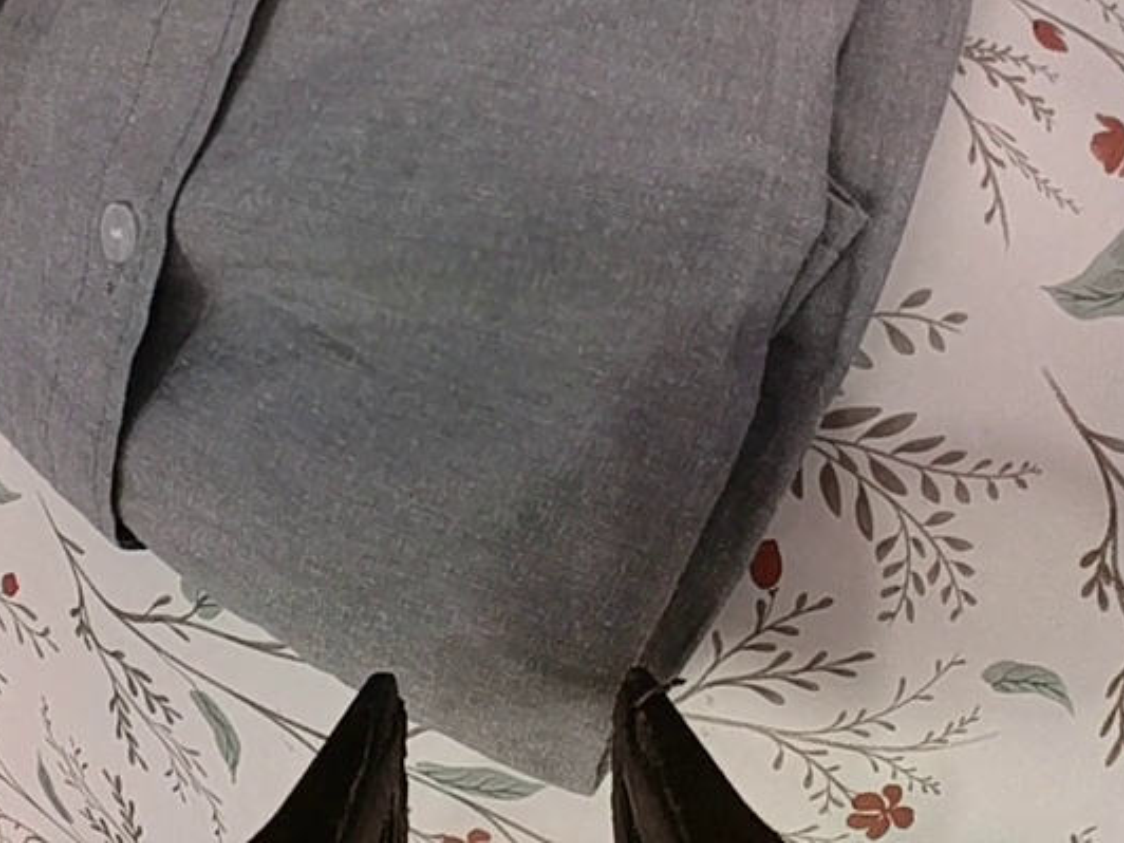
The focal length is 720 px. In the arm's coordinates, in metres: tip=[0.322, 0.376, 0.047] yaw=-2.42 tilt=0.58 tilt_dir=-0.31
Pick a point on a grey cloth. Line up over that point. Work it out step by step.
Grey cloth: at (529, 235)
Where the gripper would land: (540, 658)
Gap right in the picture ≈ 0.002 m
Gap up in the picture ≈ 0.067 m
Picture right, in the arm's axes = (cos(yaw), sin(yaw)) = (cos(-2.42), sin(-2.42)) = (-0.751, -0.661)
Picture up, in the arm's axes = (-sin(yaw), cos(yaw)) = (0.661, -0.751)
Move = gap right · picture right + gap up · picture up = 0.002 · (-0.751, -0.661) + 0.067 · (0.661, -0.751) = (0.043, -0.052) m
Goal = tip + move = (0.322, 0.376) + (0.043, -0.052) = (0.365, 0.324) m
Length of the move = √(0.043² + (-0.052)²) = 0.067 m
Lined up before moving (within 0.02 m)? 0.067 ≥ 0.02, so no
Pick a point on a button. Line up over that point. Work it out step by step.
Button: at (117, 220)
Where the gripper would land: (540, 658)
Gap right in the picture ≈ -0.081 m
Gap up in the picture ≈ 0.078 m
Picture right, in the arm's axes = (cos(yaw), sin(yaw)) = (cos(-2.42), sin(-2.42)) = (-0.751, -0.661)
Picture up, in the arm's axes = (-sin(yaw), cos(yaw)) = (0.661, -0.751)
Move = gap right · picture right + gap up · picture up = -0.081 · (-0.751, -0.661) + 0.078 · (0.661, -0.751) = (0.112, -0.005) m
Goal = tip + move = (0.322, 0.376) + (0.112, -0.005) = (0.434, 0.371) m
Length of the move = √(0.112² + (-0.005)²) = 0.112 m
Lined up before moving (within 0.02 m)? 0.112 ≥ 0.02, so no
